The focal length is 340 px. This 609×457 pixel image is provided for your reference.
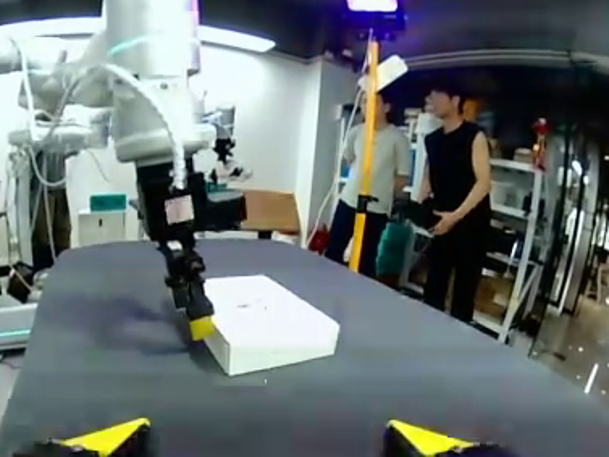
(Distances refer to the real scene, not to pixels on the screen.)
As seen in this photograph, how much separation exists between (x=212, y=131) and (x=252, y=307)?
0.227 metres

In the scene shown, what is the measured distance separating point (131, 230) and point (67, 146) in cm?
174.3

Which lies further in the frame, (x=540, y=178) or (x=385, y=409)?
(x=540, y=178)

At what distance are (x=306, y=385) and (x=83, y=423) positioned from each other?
227mm

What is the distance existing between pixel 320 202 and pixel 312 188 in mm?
221

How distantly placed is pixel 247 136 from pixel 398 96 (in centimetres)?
182.7

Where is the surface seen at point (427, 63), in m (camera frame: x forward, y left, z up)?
(3.286, -1.379, 1.877)

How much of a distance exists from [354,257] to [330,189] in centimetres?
279.7

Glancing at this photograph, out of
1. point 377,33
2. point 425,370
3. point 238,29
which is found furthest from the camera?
point 238,29

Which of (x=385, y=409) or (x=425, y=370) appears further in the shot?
(x=425, y=370)

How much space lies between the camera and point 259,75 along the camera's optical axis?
370.4 cm

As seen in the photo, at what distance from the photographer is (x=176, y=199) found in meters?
0.315

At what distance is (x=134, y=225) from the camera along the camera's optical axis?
306.7 centimetres

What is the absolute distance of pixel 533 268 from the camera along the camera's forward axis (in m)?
2.324

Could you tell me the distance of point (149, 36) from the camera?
0.261m

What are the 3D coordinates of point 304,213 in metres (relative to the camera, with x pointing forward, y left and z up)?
(4.167, -0.002, 0.179)

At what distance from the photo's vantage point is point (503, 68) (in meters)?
2.588

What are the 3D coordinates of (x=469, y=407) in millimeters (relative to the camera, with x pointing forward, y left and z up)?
(310, -194, -189)

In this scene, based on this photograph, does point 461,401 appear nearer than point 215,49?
Yes

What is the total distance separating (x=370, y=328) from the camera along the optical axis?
50.3 centimetres

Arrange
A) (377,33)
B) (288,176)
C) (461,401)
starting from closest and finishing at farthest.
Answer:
(461,401)
(377,33)
(288,176)

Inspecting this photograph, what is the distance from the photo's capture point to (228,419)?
0.841ft

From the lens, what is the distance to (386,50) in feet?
11.312
